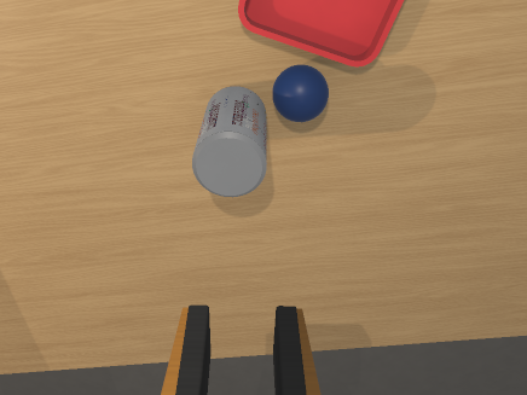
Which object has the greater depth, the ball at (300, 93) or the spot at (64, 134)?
The spot at (64, 134)

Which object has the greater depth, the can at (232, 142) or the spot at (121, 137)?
The spot at (121, 137)

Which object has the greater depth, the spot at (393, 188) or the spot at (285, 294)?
The spot at (285, 294)

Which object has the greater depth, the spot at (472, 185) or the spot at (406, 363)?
The spot at (406, 363)

